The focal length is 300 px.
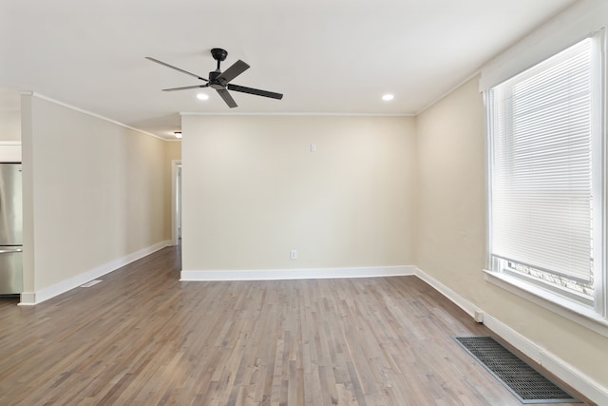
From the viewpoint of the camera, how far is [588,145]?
1.98 meters

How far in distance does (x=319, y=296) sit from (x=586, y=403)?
2.56 meters

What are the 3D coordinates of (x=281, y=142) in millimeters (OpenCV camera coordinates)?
(-351, -955, 4680)

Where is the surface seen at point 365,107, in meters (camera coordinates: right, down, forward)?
(0.90, -1.40, 4.38)

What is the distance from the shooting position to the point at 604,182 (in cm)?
185

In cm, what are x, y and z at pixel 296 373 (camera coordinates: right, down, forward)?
(-5, 128, 223)

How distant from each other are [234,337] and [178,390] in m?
0.79

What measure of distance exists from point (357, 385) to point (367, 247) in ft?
9.22

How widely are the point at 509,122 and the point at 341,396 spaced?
271cm

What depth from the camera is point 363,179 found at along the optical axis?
15.6 feet

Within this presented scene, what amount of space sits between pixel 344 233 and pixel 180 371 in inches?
120

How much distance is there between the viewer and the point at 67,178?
4195 mm

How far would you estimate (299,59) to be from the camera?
108 inches

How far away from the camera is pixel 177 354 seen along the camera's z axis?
2516mm

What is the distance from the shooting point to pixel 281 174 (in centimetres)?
469

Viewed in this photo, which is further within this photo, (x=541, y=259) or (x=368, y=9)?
(x=541, y=259)

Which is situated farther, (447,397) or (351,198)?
(351,198)

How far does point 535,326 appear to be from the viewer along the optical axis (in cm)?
238

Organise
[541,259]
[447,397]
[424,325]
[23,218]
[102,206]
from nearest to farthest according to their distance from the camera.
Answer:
[447,397]
[541,259]
[424,325]
[23,218]
[102,206]

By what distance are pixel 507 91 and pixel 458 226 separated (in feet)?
5.07

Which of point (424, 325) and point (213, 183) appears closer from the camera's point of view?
point (424, 325)

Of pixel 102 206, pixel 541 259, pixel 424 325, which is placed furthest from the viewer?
pixel 102 206

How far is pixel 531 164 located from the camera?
2.47 m
